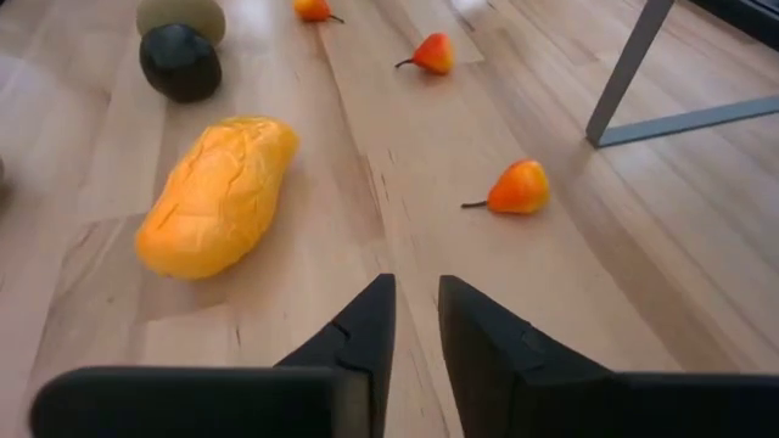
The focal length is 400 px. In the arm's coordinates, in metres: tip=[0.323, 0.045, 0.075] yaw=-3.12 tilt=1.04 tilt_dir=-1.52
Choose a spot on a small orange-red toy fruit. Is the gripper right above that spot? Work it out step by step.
Small orange-red toy fruit: pixel (433, 55)
Spot straight below the gripper: (418, 388)
Offset right in the picture ~ 0.024 m
Offset up in the picture ~ 0.255 m
Picture right, in the arm's axes = (cos(yaw), sin(yaw)) = (cos(-3.12), sin(-3.12)) = (-1.000, -0.022)
Picture up, in the arm's axes = (-sin(yaw), cos(yaw)) = (0.022, -1.000)
Move = offset right * picture right + offset up * picture up = 0.024 * (-1.000, -0.022) + 0.255 * (0.022, -1.000) = (-0.018, -0.256) m
New position = tip + move = (0.323, 0.045) + (-0.018, -0.256) = (0.305, -0.211) m
Distance to move = sqrt((-0.018)**2 + (-0.256)**2) = 0.257 m
Lined up (within 0.02 m)? 0.257 >= 0.02, so no
